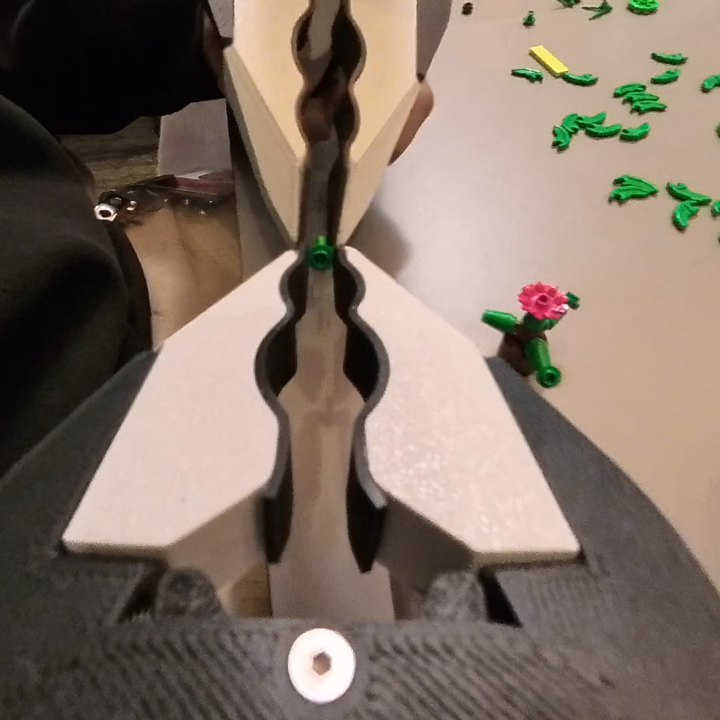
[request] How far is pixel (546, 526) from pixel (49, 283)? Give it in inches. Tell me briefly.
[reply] In the real scene, pixel (546, 526) and pixel (49, 283) are separated by 6.7 inches, point to point.
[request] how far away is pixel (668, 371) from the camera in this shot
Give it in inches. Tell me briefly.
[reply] Pixel (668, 371) sits 8.0 inches from the camera.
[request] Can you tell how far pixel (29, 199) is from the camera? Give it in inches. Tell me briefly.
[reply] The z-distance from the camera to pixel (29, 199) is 7.6 inches.
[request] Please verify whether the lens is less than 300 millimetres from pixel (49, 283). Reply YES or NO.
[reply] YES.
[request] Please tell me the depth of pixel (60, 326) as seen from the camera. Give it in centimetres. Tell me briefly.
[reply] The distance from the camera to pixel (60, 326) is 17.8 centimetres.
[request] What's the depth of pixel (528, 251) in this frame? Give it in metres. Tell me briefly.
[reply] The range from the camera to pixel (528, 251) is 0.236 metres.
